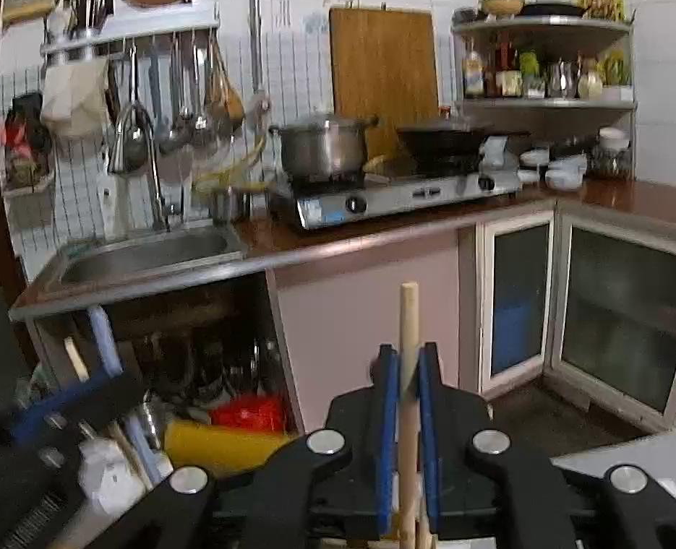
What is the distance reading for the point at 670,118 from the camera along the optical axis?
1.255m

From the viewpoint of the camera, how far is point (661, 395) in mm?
1026

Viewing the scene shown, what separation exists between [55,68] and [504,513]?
1.426m

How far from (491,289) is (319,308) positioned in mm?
524

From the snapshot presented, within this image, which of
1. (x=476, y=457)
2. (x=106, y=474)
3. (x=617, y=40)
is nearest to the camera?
(x=476, y=457)

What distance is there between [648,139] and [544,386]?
1067 mm

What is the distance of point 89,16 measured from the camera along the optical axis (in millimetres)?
1037

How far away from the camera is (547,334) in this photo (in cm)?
142.0

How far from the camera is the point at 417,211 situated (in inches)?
46.42

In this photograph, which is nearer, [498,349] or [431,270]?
[431,270]

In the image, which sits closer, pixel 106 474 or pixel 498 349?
pixel 106 474

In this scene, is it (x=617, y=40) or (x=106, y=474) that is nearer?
(x=106, y=474)

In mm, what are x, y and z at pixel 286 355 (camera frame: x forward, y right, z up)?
(1084, -129, -198)

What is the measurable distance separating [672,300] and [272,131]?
48.14 inches

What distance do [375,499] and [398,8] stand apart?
1.772 m

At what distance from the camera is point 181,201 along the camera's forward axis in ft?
4.426

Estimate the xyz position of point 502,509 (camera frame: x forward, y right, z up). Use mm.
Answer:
(62, 25, -39)

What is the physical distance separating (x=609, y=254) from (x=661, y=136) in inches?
26.32

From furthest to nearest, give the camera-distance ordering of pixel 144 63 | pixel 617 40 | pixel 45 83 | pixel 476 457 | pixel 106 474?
pixel 617 40, pixel 144 63, pixel 45 83, pixel 106 474, pixel 476 457

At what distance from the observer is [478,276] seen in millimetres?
1233

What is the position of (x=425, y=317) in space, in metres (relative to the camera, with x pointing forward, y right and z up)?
(1.273, 0.251, -0.126)

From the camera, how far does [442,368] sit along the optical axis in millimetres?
1378

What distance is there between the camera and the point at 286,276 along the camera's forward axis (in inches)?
40.66
